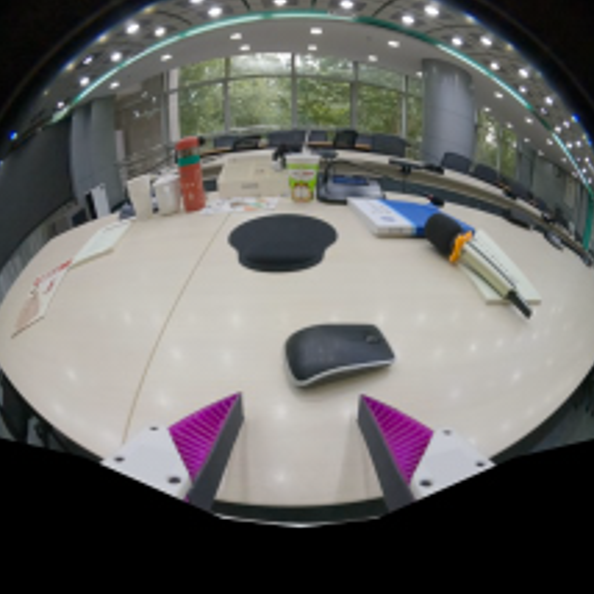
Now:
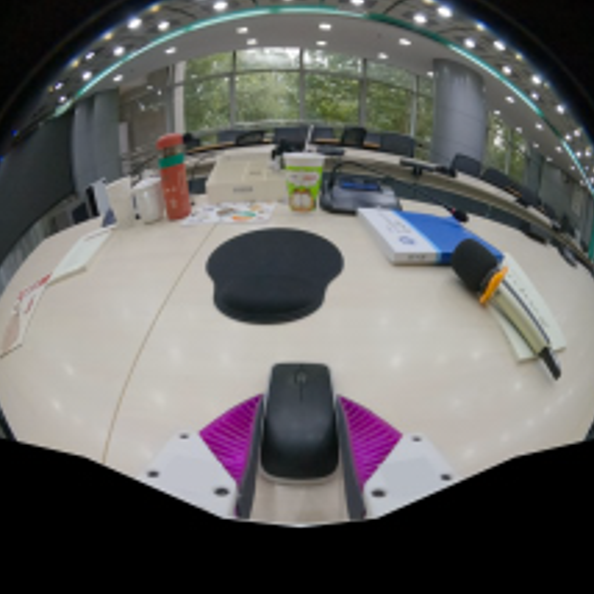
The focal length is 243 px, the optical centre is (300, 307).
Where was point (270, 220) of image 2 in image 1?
[276, 208]
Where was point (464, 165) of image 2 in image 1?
[453, 162]
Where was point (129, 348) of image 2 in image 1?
[169, 295]
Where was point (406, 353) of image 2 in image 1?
[387, 289]
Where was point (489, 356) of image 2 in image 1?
[459, 296]
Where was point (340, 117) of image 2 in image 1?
[332, 120]
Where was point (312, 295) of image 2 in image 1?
[314, 253]
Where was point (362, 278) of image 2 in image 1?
[352, 245]
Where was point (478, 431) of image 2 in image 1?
[454, 342]
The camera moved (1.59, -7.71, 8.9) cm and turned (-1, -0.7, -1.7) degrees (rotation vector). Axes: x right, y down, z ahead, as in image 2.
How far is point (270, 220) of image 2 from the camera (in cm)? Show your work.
In image 1: (276, 208)
Lens distortion: too large to triangulate
Estimated depth ≈ 48.7 cm
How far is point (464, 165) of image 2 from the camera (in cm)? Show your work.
In image 1: (453, 162)
Lens distortion: too large to triangulate
Estimated depth ≈ 235.0 cm
